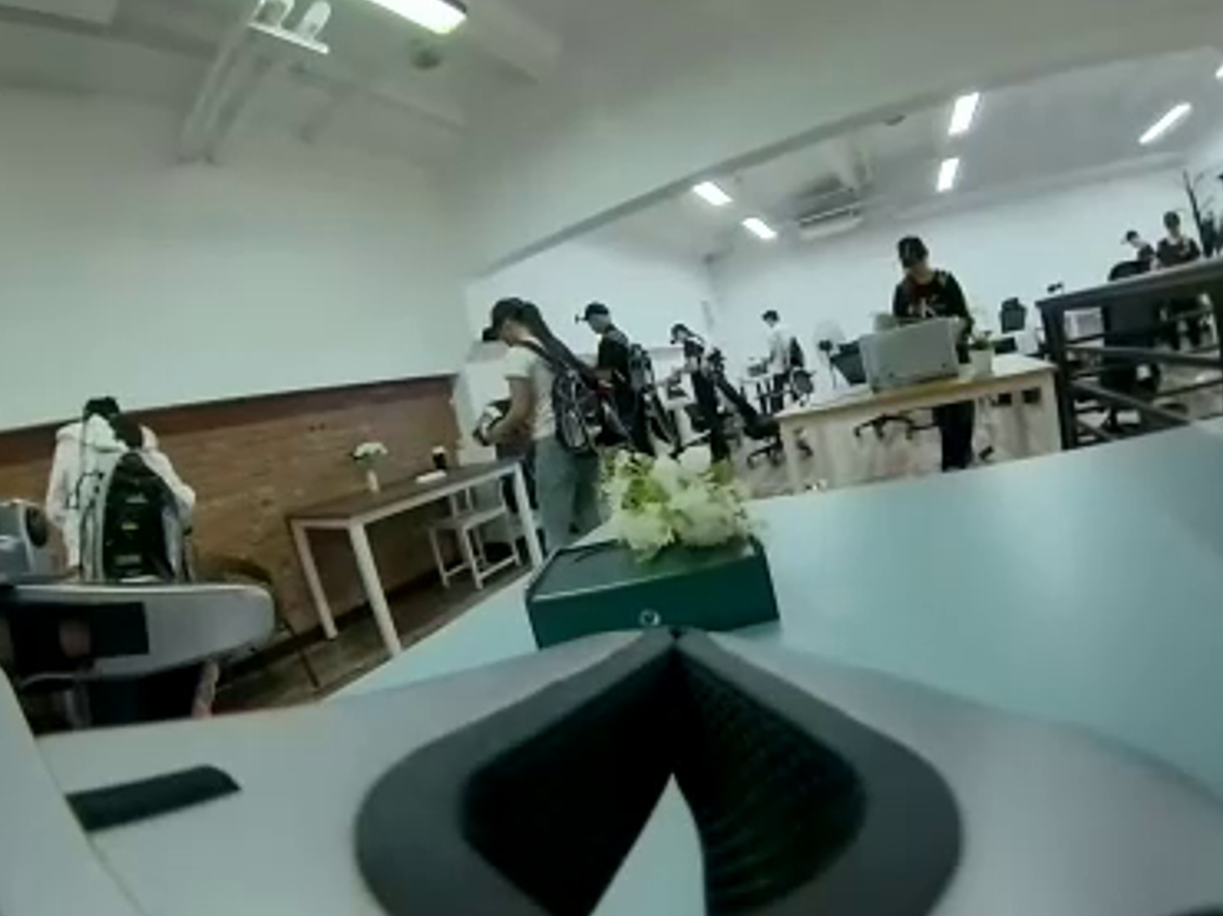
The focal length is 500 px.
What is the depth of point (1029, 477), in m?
0.616
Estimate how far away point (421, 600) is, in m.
2.770
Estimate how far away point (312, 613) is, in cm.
236.4
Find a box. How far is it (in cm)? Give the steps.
Position in the image: (596, 590)
Edges: (526, 598), (767, 577)
Size in the image = √((767 - 526)² + (598 - 577)²) = 242 px
True size ≈ 23.0 cm
Distance = focal length × true size / size in the image = 500 × 23.0 / 242 = 47.5 cm
